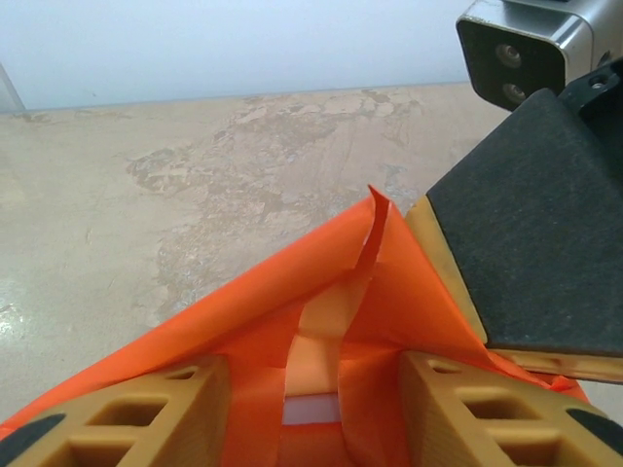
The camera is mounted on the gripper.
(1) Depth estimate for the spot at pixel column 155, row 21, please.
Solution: Approximately 503mm.
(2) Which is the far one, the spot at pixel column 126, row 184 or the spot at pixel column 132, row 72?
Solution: The spot at pixel column 132, row 72 is the farther one.
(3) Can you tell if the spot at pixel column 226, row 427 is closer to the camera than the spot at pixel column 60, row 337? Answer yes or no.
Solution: yes
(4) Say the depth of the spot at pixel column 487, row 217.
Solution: 78mm or so.
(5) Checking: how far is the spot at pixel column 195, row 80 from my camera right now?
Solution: It's about 568mm away.
